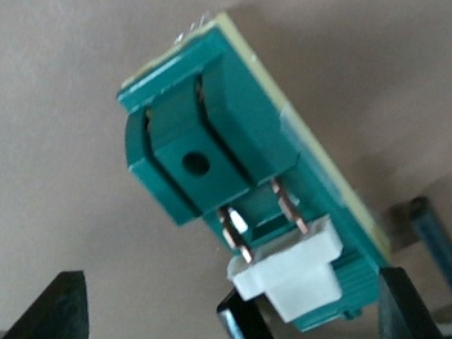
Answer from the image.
<question>From the tips of the fingers, how far is it to the switch at (238,147)? Measure in millimeters.</question>
<answer>Approximately 49 mm.</answer>
